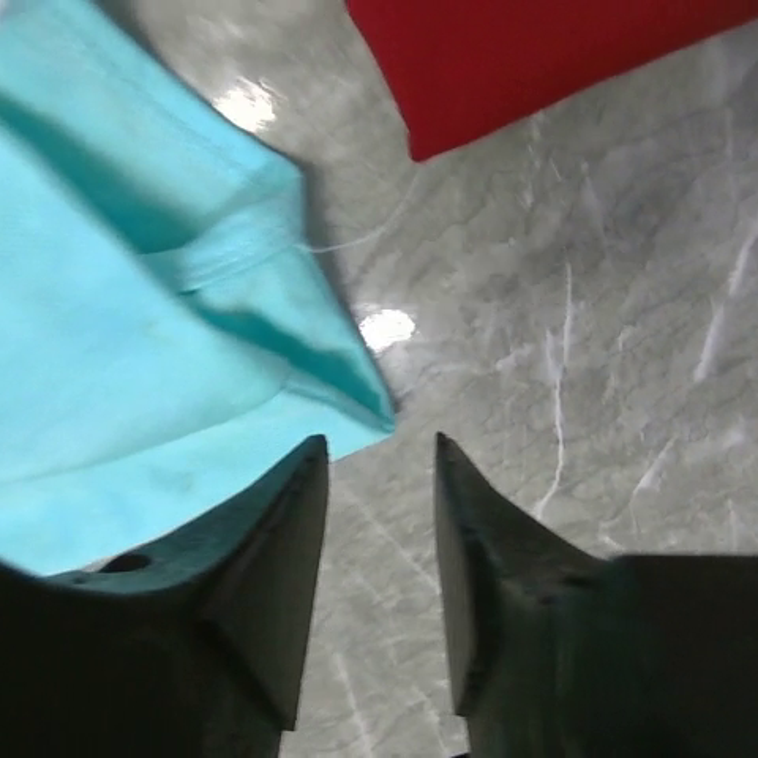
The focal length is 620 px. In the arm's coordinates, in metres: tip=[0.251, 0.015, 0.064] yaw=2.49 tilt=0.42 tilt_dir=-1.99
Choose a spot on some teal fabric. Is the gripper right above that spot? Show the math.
Teal fabric: pixel (116, 327)
Where the gripper would land: (404, 353)
Offset right in the image ≈ -0.094 m
Offset up in the image ≈ 0.006 m
Image right, in the arm's axes = (cos(yaw), sin(yaw)) = (cos(2.49), sin(2.49)) = (-0.795, 0.606)
Image up, in the arm's axes = (-sin(yaw), cos(yaw)) = (-0.606, -0.795)
Move = offset right × image right + offset up × image up = -0.094 × (-0.795, 0.606) + 0.006 × (-0.606, -0.795) = (0.071, -0.062) m
Target = tip + move = (0.251, 0.015) + (0.071, -0.062) = (0.322, -0.047) m
Distance to move = √(0.071² + (-0.062)²) = 0.094 m
Lined up (within 0.02 m)? 0.094 ≥ 0.02, so no
